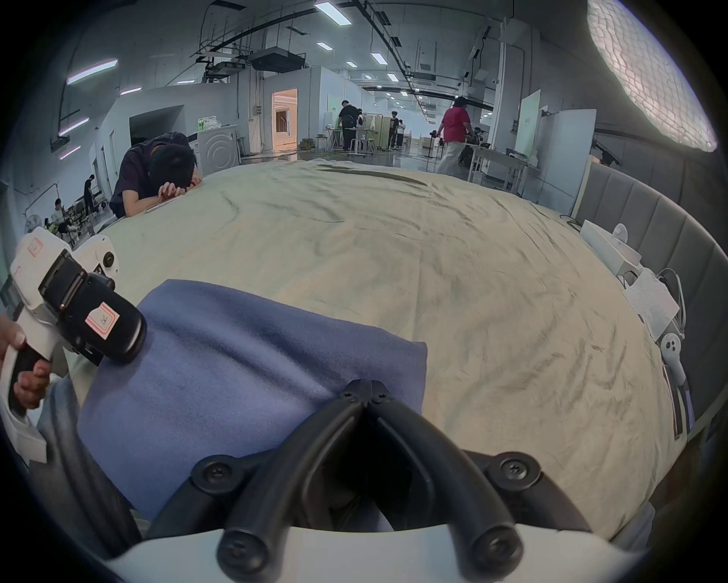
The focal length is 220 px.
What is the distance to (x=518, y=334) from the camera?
177 millimetres

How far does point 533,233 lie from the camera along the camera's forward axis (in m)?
0.415

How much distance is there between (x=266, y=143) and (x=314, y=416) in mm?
8472

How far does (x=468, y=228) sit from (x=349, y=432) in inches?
15.51

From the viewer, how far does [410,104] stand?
4.773 m

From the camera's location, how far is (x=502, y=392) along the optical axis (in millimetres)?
132

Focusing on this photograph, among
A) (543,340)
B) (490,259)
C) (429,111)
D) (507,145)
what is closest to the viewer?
(543,340)

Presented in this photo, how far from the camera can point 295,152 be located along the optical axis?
5.300 m

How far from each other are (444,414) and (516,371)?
0.082m

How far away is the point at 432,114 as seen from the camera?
4.755m

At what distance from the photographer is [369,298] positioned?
0.666 ft

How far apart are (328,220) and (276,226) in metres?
0.084

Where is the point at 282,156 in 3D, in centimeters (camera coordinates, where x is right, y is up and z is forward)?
(-219.0, 365.7, 483.4)

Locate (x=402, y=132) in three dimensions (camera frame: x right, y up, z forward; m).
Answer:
(1.194, 4.870, 5.378)

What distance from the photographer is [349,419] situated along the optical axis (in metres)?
0.074

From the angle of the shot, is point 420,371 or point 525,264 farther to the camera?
point 525,264

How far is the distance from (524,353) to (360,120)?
22.119 feet

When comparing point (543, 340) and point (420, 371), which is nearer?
point (420, 371)

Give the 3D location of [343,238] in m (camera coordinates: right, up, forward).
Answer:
(-0.028, 0.073, 0.288)

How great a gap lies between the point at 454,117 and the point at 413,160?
2111mm

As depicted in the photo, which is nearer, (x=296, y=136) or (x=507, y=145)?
(x=507, y=145)

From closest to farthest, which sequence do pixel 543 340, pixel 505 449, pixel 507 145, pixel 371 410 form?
pixel 371 410
pixel 505 449
pixel 543 340
pixel 507 145

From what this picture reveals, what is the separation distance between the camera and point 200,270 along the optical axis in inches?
8.52
